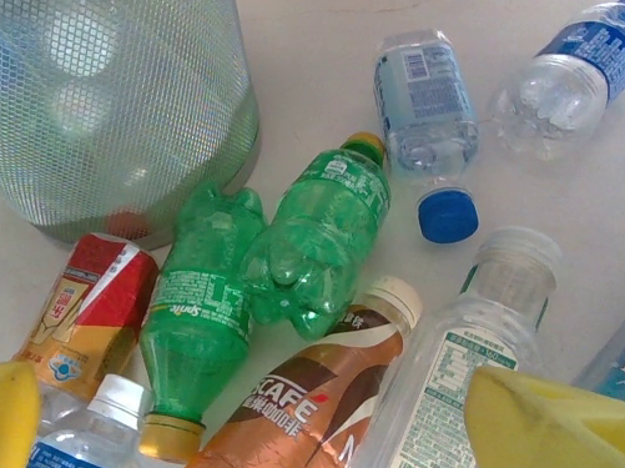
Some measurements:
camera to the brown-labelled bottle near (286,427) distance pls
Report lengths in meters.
Roughly 0.211 m

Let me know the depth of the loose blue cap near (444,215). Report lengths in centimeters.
Roughly 28.3 cm

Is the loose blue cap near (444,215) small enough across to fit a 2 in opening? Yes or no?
Yes

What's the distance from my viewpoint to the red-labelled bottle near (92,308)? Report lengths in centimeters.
Roughly 27.6 cm

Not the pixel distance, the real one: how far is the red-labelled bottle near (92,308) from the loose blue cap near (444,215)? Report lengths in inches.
Roughly 8.2 in

